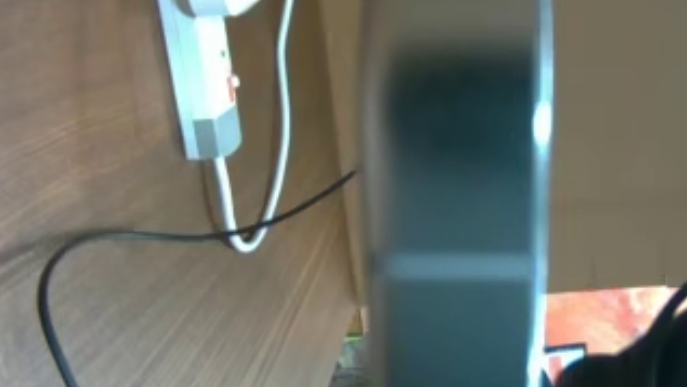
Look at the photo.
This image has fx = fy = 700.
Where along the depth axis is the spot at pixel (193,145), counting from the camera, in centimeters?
50.7 cm.
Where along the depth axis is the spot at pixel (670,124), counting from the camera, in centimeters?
82.0 cm.
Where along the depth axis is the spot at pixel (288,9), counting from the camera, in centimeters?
70.6 cm.
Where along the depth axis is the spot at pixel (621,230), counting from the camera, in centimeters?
89.2 cm.
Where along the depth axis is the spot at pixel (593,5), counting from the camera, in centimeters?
78.4 cm.
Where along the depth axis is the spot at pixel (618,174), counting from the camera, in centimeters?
86.0 cm.
